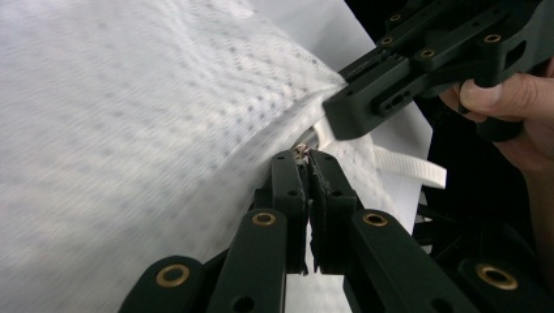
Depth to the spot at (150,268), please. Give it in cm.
5.5 cm, roughly.

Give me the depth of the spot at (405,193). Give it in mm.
The depth is 191 mm.

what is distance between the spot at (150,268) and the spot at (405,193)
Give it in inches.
Roughly 6.9 in in a straight line.

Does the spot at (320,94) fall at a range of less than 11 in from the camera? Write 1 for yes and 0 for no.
1

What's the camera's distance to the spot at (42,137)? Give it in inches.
Close to 3.0 in.

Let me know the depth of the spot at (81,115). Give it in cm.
Its depth is about 8.3 cm.

